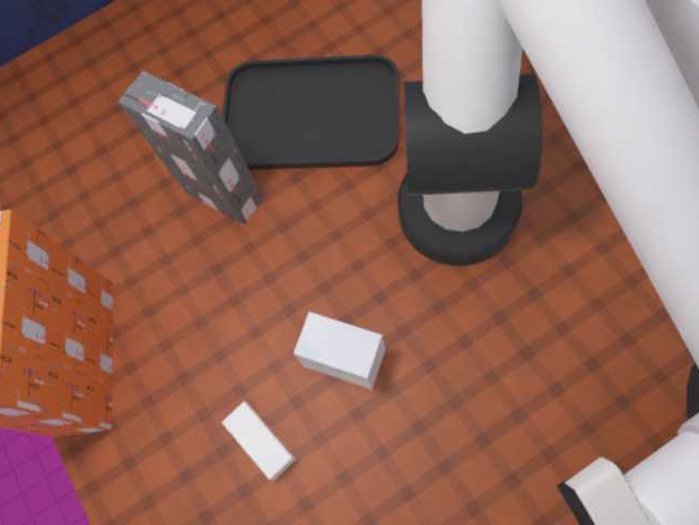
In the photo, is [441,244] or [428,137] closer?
[428,137]

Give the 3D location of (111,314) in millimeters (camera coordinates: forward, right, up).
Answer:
(725, -270, -59)

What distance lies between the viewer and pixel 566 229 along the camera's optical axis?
70.9cm

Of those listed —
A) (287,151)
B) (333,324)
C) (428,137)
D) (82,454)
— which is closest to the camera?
(428,137)

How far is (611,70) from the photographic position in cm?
40.8

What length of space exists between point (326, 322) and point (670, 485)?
0.319m

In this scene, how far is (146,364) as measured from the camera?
0.703 metres

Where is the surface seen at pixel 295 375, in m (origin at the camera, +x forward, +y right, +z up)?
(0.682, -0.058, -0.120)

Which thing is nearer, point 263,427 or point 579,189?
point 263,427

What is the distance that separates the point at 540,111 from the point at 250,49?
45.3 cm

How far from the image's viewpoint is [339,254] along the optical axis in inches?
28.57

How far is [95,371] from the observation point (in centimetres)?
66.5

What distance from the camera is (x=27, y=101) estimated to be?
0.848m

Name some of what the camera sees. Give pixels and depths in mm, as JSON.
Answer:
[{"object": "tray", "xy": [314, 112], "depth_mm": 792}, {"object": "box", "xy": [192, 144], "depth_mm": 585}, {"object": "block", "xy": [259, 441], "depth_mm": 639}]

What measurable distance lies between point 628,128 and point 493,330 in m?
0.305

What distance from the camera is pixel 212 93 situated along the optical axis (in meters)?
0.821

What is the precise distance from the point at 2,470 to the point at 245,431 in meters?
1.026

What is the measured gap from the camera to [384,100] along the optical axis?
0.788 m
